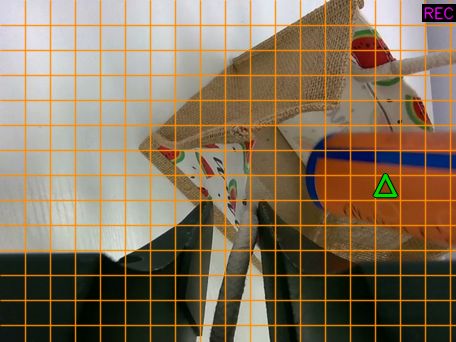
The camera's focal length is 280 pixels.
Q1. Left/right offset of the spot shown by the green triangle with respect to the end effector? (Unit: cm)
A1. 7.7 centimetres to the right

